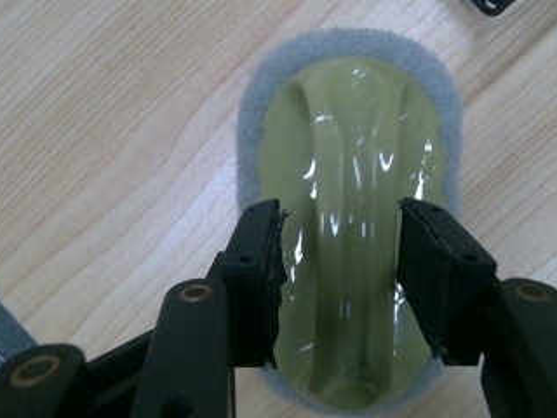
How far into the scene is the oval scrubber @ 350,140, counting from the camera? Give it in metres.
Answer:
~0.093 m
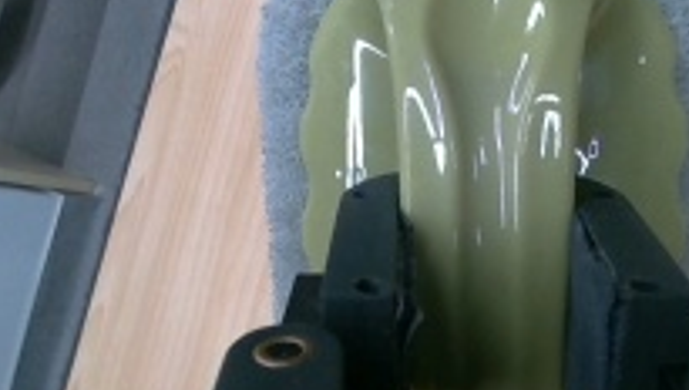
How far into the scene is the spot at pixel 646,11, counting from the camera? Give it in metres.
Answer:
~0.096 m
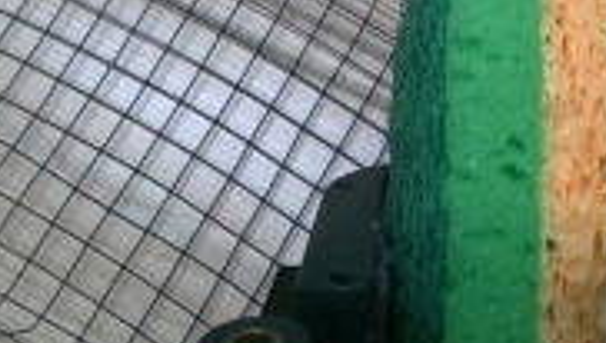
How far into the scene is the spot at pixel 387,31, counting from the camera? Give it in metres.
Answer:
~0.228 m
